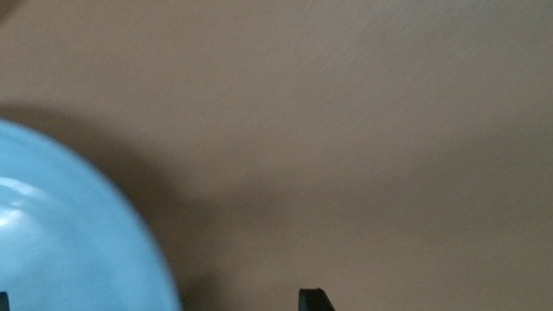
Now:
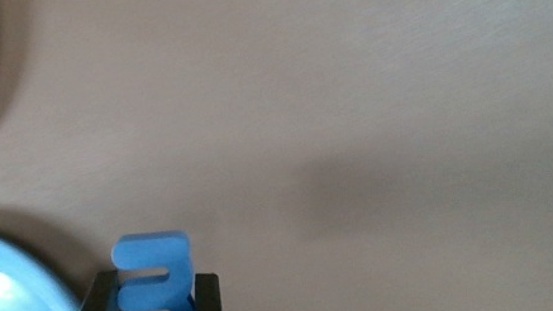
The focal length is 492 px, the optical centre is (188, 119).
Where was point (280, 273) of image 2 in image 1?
[419, 139]
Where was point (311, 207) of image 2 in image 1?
[457, 60]
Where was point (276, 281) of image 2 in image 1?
[415, 149]
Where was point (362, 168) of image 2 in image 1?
[517, 11]
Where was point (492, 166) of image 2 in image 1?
out of view
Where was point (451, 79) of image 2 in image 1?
out of view
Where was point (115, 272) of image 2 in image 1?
on the gripper
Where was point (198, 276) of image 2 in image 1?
on the gripper
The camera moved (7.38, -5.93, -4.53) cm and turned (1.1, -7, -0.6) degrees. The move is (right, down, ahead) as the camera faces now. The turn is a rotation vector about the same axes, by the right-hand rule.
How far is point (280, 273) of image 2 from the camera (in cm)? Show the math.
Match in image 1: (419, 139)
Lens distortion: small
Corrected for the turn = (419, 139) rotated by (-1.1, 7, 0.6) degrees = (497, 153)
Parallax in x = 497 - 280 = 217 px
Pixels from centre = 497 - 188 = 309 px
Depth = (focal length * move right - pixels from centre * move ahead) / parallax = (492 * 7.38 - 309 * (-4.53)) / 217 = (3630.96 - (-1399.77)) / 217 = 5030.73 / 217 = 23.2 cm
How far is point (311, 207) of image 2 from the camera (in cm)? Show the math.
Match in image 1: (457, 60)
Lens distortion: small
Corrected for the turn = (457, 60) rotated by (-1.1, 7, 0.6) degrees = (541, 69)
Parallax in x = 541 - 311 = 230 px
Pixels from centre = 541 - 188 = 353 px
Depth = (focal length * move right - pixels from centre * move ahead) / parallax = (492 * 7.38 - 353 * (-4.53)) / 230 = (3630.96 - (-1599.09)) / 230 = 5230.05 / 230 = 22.7 cm
